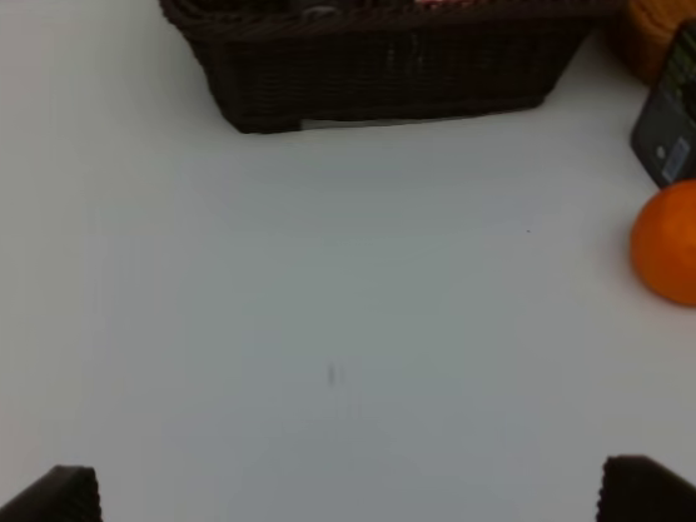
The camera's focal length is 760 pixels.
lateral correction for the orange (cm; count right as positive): 20.0
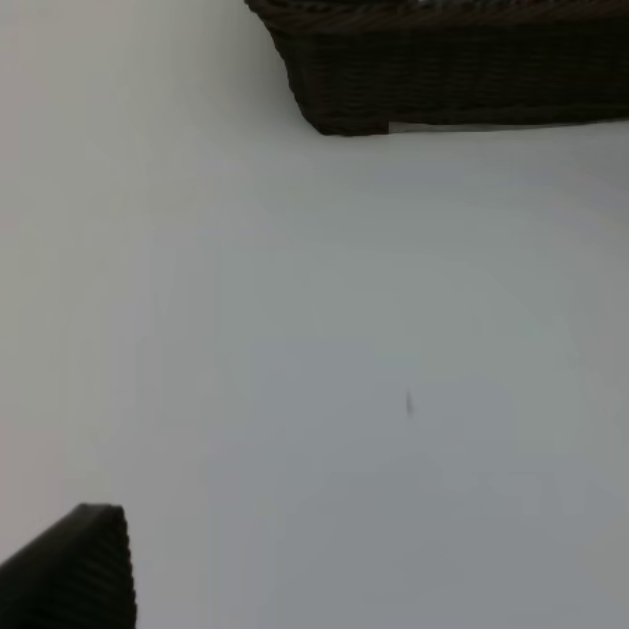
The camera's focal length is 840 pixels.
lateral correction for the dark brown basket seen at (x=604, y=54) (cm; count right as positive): 13.0
